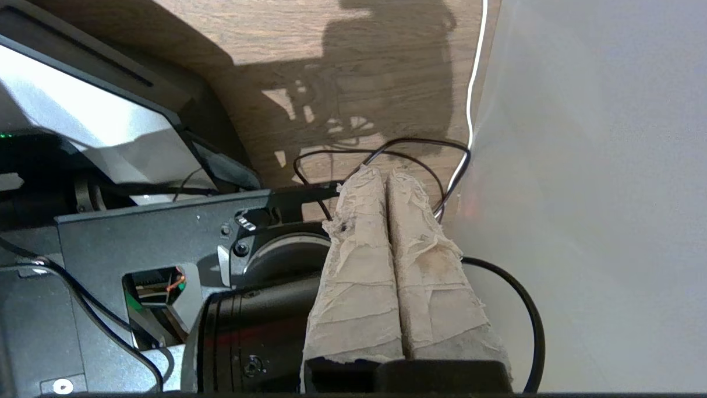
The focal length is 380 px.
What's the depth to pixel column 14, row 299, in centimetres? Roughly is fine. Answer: Approx. 26 centimetres.
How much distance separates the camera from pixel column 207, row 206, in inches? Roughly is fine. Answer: Approx. 11 inches.
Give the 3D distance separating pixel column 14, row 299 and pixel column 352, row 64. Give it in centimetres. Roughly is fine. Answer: Approx. 53 centimetres.
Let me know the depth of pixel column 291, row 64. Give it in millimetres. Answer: Approx. 604 millimetres.
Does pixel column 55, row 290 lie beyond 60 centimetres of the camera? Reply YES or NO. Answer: NO.
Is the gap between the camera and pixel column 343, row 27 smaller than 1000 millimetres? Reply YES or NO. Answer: YES.
